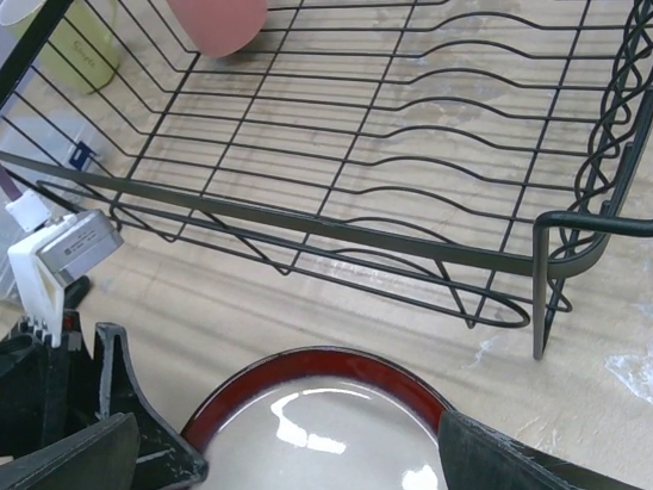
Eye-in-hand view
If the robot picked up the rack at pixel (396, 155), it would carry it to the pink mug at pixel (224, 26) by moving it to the left in the frame.
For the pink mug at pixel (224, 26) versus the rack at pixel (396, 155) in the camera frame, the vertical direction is up.
